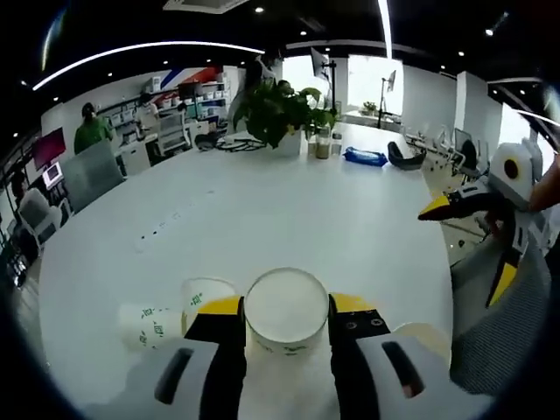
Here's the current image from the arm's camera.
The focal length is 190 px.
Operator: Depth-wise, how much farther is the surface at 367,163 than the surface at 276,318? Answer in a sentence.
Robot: The range offset of the surface at 367,163 beyond the surface at 276,318 is 0.56 metres.
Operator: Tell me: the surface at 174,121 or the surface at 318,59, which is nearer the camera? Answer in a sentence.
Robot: Between the surface at 174,121 and the surface at 318,59, the one more in the foreground is the surface at 318,59.
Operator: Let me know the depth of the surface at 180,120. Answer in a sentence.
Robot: The camera is separated from the surface at 180,120 by 2.29 metres.
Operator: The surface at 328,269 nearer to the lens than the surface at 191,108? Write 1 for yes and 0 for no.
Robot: 1
